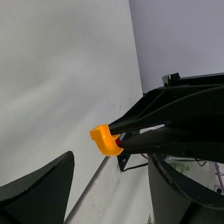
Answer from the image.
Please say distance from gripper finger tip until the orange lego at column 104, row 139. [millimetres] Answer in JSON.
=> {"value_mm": 30}
